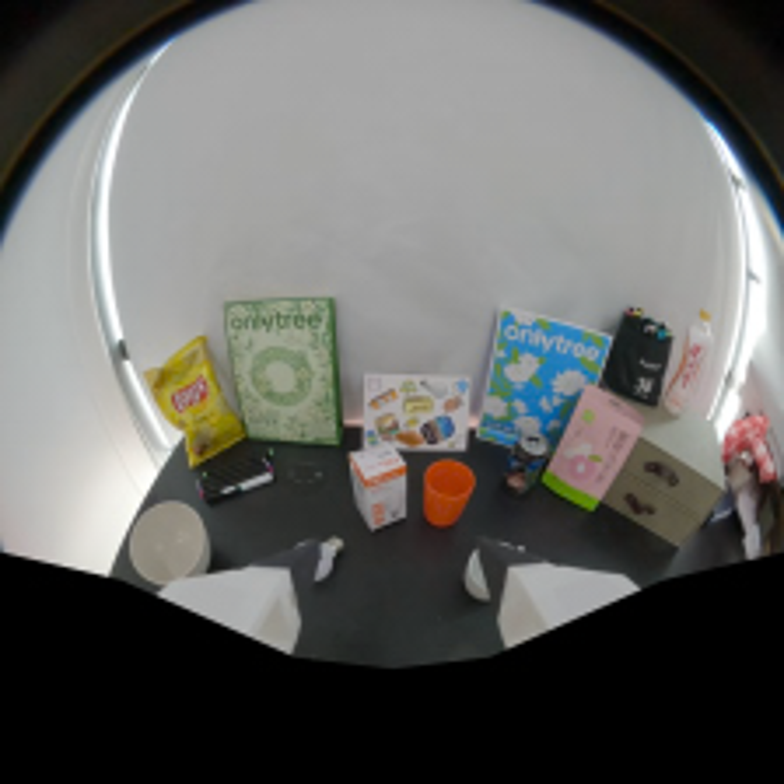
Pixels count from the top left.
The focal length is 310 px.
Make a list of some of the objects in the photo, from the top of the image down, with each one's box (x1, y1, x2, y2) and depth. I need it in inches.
green onlytree box: [224, 298, 343, 444], 20.6 in
blue onlytree box: [476, 308, 612, 448], 19.4 in
black drawstring pouch: [602, 312, 672, 406], 16.6 in
yellow chip bag: [144, 336, 245, 466], 19.6 in
white sticker box: [364, 374, 469, 452], 23.2 in
white orange box: [350, 444, 406, 532], 15.1 in
orange cup: [424, 458, 476, 528], 18.4 in
white bowl: [130, 500, 210, 584], 13.2 in

